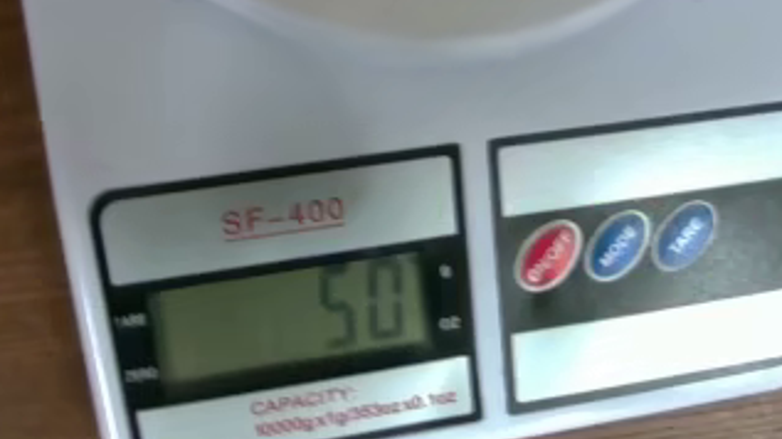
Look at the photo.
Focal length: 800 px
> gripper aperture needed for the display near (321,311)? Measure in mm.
~17 mm
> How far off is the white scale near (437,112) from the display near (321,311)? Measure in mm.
~44 mm
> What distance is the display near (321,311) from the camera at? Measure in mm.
~154 mm
